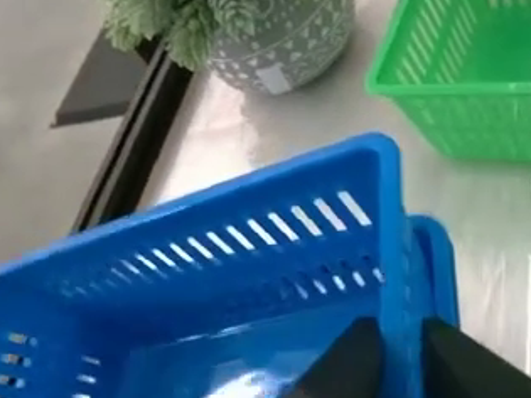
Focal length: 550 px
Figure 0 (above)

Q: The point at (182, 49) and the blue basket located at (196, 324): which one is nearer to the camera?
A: the blue basket located at (196, 324)
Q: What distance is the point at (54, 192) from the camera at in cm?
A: 200.3 centimeters
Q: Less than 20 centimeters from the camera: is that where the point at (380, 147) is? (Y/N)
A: Y
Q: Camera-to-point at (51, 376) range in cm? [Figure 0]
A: 21.0 centimeters
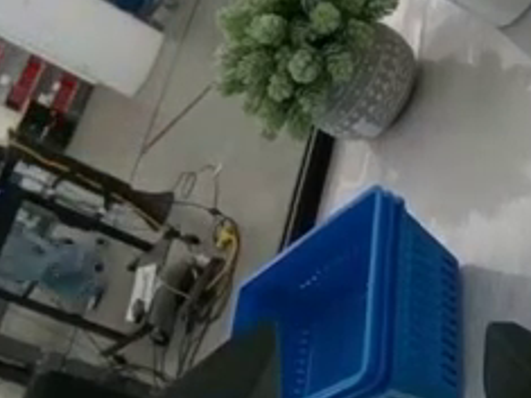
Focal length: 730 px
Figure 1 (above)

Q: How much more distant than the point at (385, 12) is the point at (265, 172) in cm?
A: 268.4 centimeters
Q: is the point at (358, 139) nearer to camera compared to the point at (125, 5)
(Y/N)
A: Y
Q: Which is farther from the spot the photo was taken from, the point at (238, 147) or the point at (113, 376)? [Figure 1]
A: the point at (238, 147)
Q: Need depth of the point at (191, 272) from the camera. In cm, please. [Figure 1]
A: 350.4 centimeters
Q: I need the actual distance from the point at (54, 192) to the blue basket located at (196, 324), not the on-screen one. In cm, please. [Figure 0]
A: 192.5 centimeters
